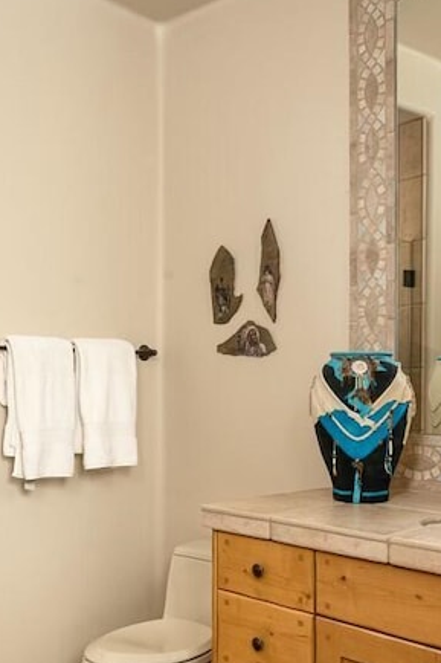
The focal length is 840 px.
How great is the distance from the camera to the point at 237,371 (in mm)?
2713

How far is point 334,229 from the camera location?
2.44 metres

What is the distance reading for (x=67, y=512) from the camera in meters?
2.63

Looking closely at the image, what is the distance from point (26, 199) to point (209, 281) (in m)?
0.64

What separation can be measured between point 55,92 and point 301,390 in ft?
3.96

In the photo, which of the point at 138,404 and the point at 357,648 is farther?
the point at 138,404

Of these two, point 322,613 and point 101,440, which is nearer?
point 322,613

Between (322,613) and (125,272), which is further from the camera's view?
(125,272)

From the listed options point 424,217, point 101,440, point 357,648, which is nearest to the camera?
point 357,648

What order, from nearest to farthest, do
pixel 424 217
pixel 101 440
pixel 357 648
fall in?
1. pixel 357 648
2. pixel 424 217
3. pixel 101 440

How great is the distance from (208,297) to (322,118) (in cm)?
69

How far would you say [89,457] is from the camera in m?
2.60

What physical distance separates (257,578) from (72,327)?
1137mm

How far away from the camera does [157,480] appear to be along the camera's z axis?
9.67ft

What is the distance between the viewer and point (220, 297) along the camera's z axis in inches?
109

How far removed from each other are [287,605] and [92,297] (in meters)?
1.31

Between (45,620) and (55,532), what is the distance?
0.88 feet

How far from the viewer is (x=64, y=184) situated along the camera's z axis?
2688mm

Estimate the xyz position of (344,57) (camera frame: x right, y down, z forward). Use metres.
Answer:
(0.36, -0.78, 2.44)

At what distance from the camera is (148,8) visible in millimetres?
2912

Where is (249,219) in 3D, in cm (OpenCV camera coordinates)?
(9, -35, 270)

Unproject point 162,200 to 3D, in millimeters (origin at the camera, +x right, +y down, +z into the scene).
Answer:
(-204, -458, 3001)

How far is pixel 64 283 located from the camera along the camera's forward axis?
2665 millimetres
